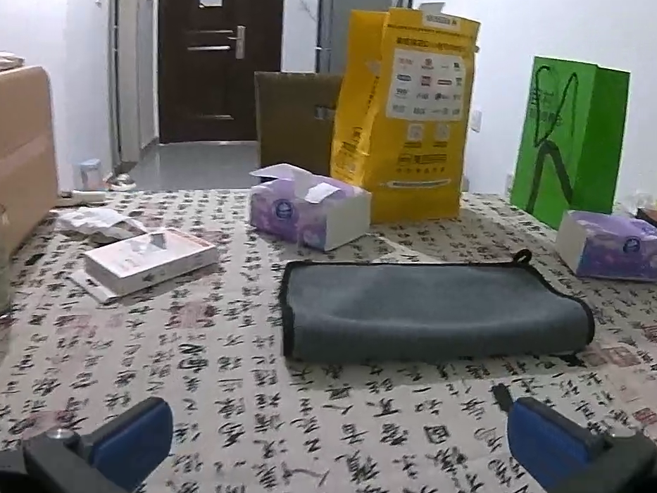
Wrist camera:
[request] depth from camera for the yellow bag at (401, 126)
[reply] 68.2 cm
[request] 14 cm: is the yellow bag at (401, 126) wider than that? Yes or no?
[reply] Yes
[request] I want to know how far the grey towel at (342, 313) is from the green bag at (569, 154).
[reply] 49.7 cm
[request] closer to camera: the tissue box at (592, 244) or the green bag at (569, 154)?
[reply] The tissue box
